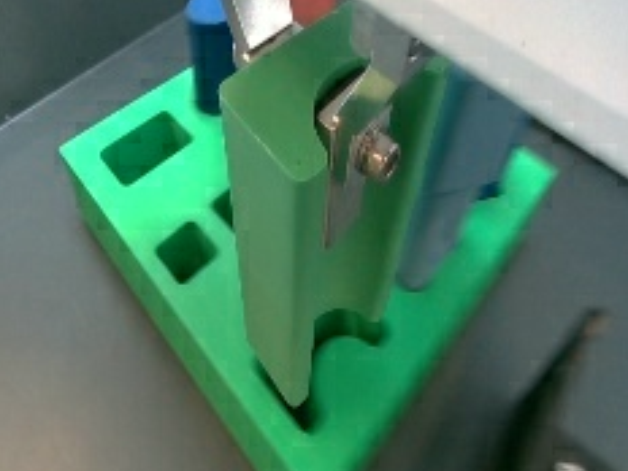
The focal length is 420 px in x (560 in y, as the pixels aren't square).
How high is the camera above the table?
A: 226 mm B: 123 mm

A

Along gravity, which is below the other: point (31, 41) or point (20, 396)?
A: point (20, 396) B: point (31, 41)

A

